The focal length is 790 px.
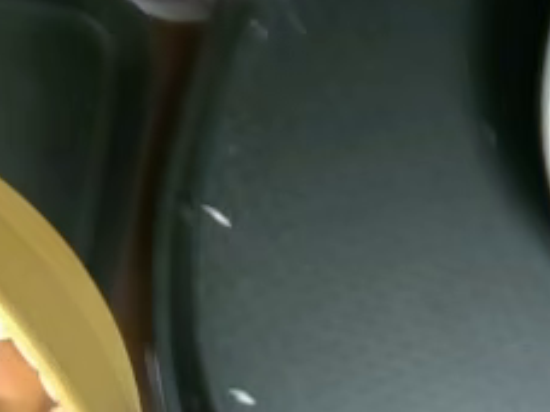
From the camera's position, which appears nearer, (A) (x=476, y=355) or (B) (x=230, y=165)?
(B) (x=230, y=165)

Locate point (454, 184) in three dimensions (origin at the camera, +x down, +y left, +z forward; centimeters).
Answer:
(-0.6, -5.4, 25.3)

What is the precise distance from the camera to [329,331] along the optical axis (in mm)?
255

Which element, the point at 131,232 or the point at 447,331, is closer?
the point at 131,232

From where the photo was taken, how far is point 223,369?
25.2 cm

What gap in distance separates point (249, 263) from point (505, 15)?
0.347 feet

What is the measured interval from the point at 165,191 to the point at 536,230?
11.8 centimetres

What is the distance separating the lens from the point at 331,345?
0.26m

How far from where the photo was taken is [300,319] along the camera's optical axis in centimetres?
25.3

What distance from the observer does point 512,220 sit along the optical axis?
0.848 feet

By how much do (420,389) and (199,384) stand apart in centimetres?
7.3

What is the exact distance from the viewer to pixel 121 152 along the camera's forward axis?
0.23 metres

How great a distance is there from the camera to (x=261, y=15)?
0.766ft

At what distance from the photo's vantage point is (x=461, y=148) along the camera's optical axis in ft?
0.82

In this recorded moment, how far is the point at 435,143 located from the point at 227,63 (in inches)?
2.69

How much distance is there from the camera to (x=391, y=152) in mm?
248

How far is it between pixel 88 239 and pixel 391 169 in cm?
9.6

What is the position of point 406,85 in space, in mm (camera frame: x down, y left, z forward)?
(-36, -38, 245)

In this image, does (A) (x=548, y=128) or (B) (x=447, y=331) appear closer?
(A) (x=548, y=128)

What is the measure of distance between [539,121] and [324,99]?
6.6 centimetres

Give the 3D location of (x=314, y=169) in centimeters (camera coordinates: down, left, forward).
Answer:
(-1.1, -1.1, 24.5)
